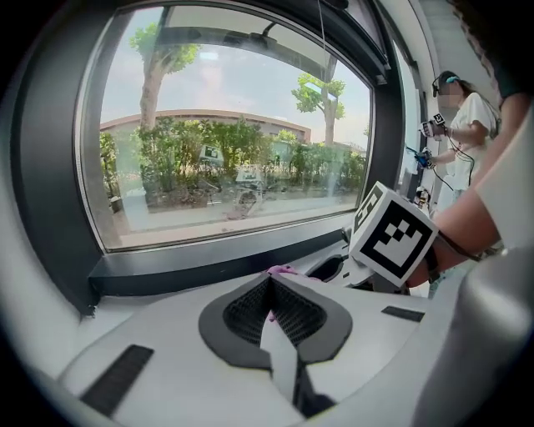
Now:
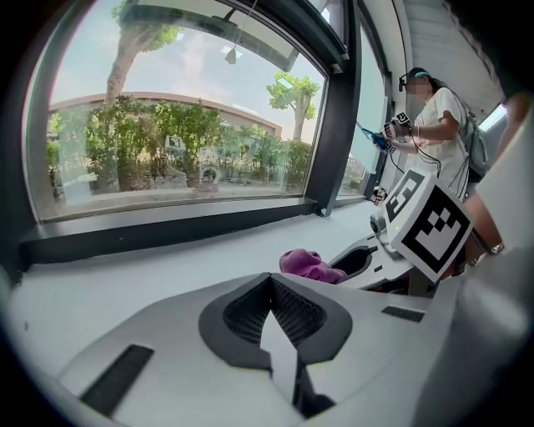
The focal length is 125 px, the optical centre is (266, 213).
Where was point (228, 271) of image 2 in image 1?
hidden
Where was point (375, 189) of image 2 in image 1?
[418, 191]
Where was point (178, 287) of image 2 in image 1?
hidden
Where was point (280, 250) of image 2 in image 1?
hidden
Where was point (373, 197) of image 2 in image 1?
[416, 199]
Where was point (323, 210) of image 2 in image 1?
hidden
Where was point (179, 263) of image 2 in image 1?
hidden
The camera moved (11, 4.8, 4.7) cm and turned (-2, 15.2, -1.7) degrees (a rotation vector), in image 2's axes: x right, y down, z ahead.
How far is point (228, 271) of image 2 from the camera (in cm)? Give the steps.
Match in image 1: hidden, so can't triangulate
Depth: about 18.7 cm
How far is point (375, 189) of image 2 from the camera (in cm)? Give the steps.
Match in image 1: (418, 191)
Lens distortion: too large to triangulate
Depth: about 133.9 cm
